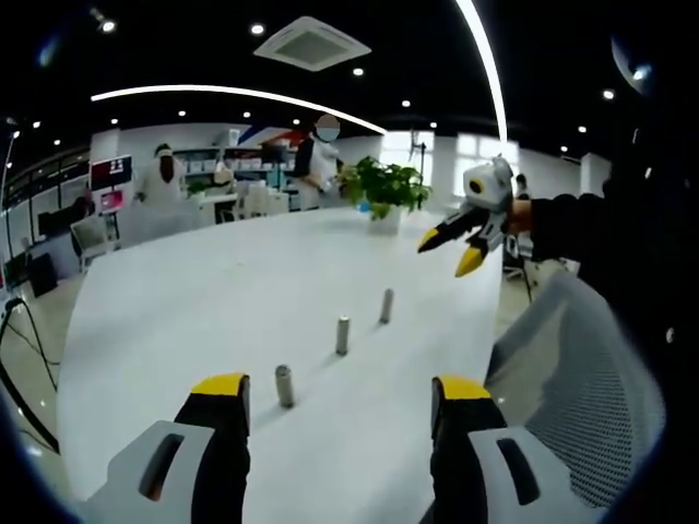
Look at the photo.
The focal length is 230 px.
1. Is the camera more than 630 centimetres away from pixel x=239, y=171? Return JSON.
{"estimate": false}
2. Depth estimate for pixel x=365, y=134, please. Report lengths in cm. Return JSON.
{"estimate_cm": 513.5}
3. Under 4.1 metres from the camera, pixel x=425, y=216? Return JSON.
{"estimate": true}
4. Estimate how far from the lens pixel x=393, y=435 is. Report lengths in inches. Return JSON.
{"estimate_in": 7.2}
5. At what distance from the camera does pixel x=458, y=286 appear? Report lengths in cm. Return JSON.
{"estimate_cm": 51.7}
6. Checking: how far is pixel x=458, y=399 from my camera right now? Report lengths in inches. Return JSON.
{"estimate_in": 3.2}
